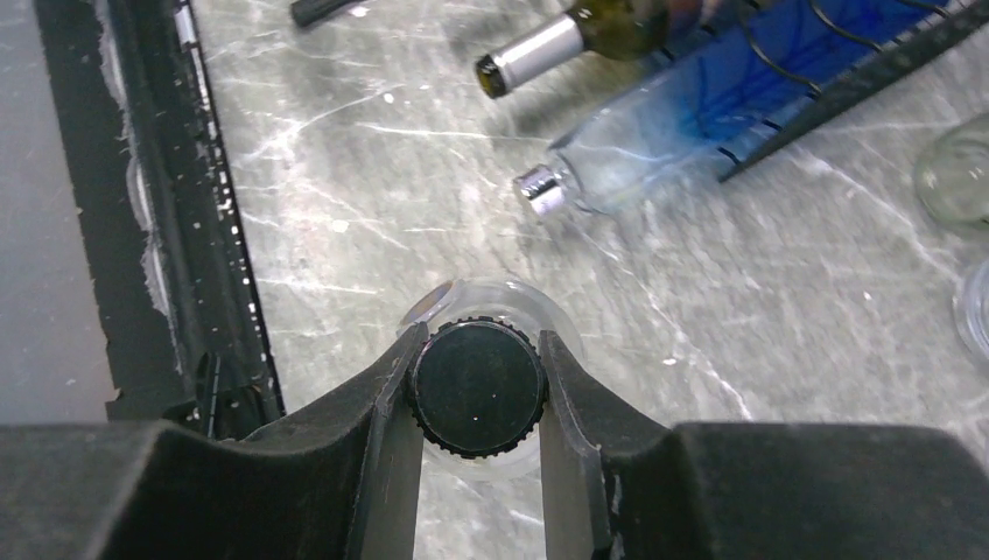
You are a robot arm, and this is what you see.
further back: the wine bottle located at (671, 134) or the black cap located at (478, 373): the wine bottle
the black cap located at (478, 373) physical width: 0.03 meters
